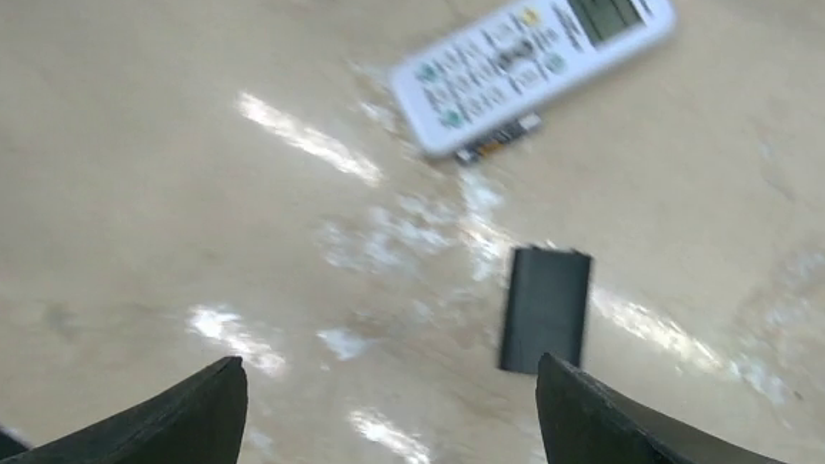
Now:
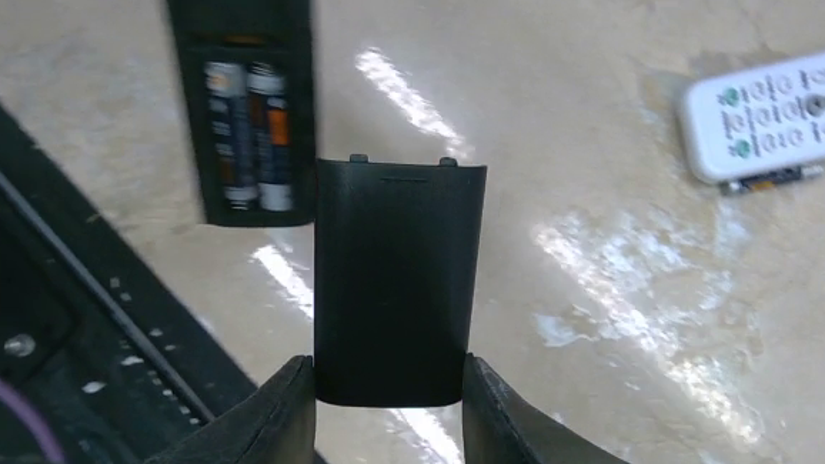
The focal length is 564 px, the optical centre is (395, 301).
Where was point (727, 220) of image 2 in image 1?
[473, 189]
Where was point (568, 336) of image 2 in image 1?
[358, 343]
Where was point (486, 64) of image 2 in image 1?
[208, 103]
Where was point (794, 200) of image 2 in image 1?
[528, 153]
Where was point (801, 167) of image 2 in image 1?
[518, 121]
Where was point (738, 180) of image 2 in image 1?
[466, 149]
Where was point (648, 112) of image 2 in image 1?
[371, 106]
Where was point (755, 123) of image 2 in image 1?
[457, 91]
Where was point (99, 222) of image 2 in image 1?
out of view
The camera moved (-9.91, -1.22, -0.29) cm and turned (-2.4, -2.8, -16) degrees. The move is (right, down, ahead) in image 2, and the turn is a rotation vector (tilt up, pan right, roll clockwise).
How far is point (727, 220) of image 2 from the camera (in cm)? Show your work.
Same point in image 1: (473, 189)
Lens distortion: small
Without the rotation = (473, 189) rotated by (2.4, 2.8, 16) degrees = (534, 194)
Parallax in x = 534 - 727 = -193 px
Pixels from centre = 534 - 395 = 139 px
Depth = (focal length * move right - pixels from centre * move ahead) / parallax = (564 * (-9.91) - 139 * (-0.29)) / (-193) = (-5589.24 - (-40.31)) / (-193) = -5548.93 / (-193) = 28.8 cm
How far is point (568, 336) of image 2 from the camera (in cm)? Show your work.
Same point in image 1: (358, 343)
Lens distortion: small
Without the rotation = (358, 343) rotated by (2.4, 2.8, 16) degrees = (378, 312)
Parallax in x = 378 - 568 = -190 px
Pixels from centre = 378 - 395 = -17 px
Depth = (focal length * move right - pixels from centre * move ahead) / parallax = (564 * (-9.91) - (-17) * (-0.29)) / (-190) = (-5589.24 - 4.93) / (-190) = -5594.17 / (-190) = 29.4 cm
